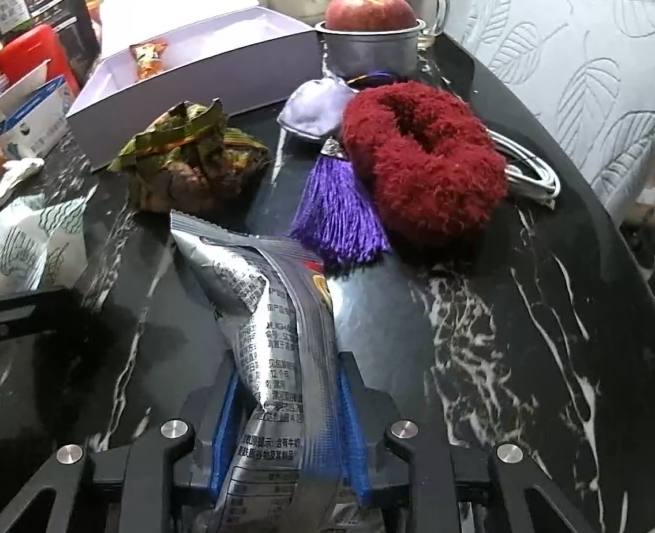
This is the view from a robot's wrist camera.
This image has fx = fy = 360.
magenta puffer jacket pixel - can't see any magenta puffer jacket
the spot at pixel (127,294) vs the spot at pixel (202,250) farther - the spot at pixel (127,294)
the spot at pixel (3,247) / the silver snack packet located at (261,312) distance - 11.3 centimeters
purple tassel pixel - (342,212)
